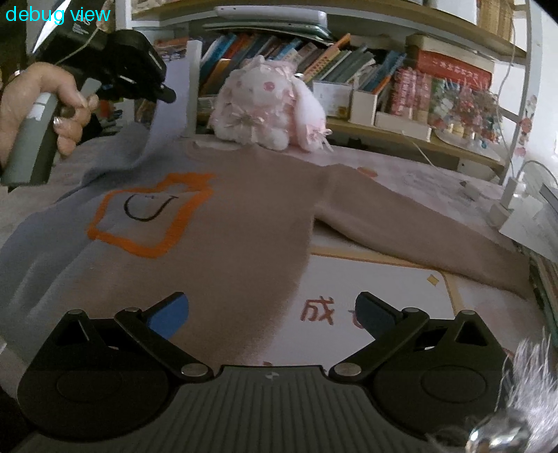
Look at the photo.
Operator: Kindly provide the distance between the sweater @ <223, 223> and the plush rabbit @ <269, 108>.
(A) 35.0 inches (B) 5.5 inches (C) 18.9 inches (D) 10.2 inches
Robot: D
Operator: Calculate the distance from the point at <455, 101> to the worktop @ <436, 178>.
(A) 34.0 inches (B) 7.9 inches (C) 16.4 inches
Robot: B
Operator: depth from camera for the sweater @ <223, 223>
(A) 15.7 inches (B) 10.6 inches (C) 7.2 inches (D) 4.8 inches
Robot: B
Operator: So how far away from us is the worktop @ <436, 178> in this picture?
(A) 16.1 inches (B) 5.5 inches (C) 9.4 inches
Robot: A
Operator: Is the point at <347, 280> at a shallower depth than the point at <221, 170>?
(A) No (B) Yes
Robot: B
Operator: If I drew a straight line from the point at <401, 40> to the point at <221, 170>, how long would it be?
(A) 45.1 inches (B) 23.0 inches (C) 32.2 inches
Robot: B
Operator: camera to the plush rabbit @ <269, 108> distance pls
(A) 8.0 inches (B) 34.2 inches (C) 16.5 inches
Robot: C
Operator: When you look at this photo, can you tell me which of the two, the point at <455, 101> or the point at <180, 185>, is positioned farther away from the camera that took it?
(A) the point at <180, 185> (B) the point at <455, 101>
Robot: B
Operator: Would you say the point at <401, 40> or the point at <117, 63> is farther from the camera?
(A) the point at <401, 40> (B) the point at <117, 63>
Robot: A
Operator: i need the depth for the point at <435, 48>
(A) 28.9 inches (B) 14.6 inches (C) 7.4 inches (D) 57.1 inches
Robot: B
